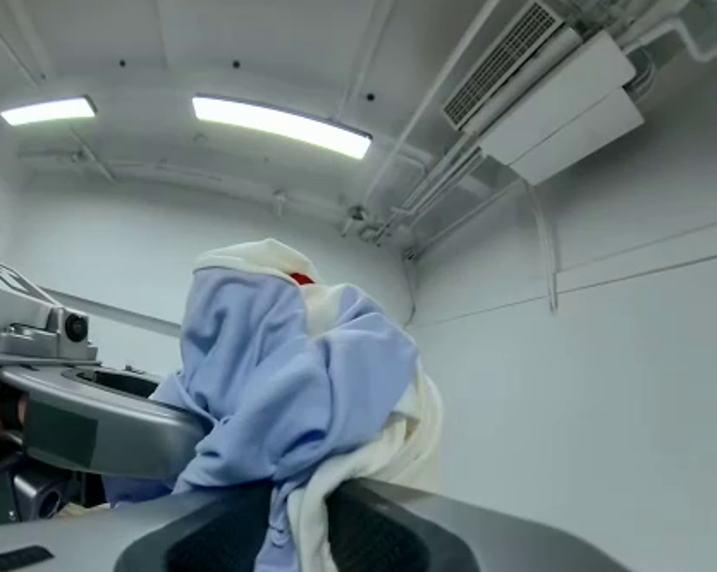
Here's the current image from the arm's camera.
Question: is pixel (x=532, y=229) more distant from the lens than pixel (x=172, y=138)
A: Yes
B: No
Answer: B: No

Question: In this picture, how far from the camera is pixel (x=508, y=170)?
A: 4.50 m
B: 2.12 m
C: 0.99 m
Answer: B: 2.12 m

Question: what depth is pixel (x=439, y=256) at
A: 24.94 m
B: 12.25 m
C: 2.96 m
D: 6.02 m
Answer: C: 2.96 m

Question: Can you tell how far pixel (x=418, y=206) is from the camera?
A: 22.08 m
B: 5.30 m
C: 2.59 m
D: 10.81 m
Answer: C: 2.59 m

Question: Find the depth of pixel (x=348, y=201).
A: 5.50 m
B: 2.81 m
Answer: B: 2.81 m

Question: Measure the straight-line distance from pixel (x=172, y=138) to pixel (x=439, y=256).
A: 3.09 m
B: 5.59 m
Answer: A: 3.09 m

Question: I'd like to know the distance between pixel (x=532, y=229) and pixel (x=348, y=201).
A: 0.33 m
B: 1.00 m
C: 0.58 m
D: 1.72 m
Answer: D: 1.72 m

